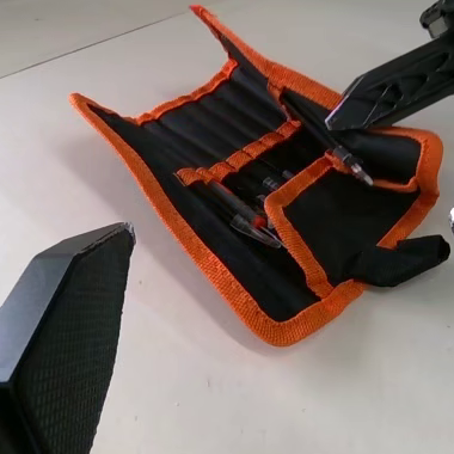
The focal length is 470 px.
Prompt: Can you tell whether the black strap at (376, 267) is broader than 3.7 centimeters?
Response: no

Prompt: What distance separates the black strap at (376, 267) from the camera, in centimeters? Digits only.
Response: 21.9

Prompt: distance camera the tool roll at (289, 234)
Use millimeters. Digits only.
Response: 228

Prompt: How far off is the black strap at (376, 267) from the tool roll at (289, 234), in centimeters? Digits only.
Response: 4.3

